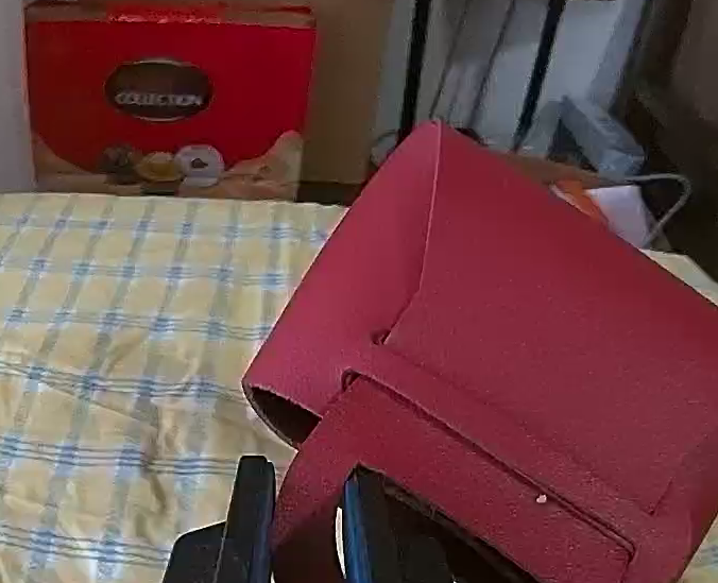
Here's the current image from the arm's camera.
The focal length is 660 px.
1. Does the gap between the lens and point (647, 152) exceed 500 mm? True or false?
true
2. How far from the camera would you say point (610, 520) is? Reply in plain English.
In this image, the depth of point (610, 520) is roughly 93 mm.
3. Camera-to-point (142, 373) range? Reply in plain English.
Along the camera's viewing axis, point (142, 373) is 319 mm out.
4. Point (480, 115) is further than point (198, 75) by how much? Reply in plain English.
Behind point (198, 75), at a greater camera distance, sits point (480, 115), by 544 mm.
5. i need the depth for point (666, 116)
Reply in plain English.
Point (666, 116) sits 985 mm from the camera.
6. how far is point (666, 116) from point (198, 75) in real life
Reply in plain English.
The distance from point (198, 75) to point (666, 116) is 760 mm.
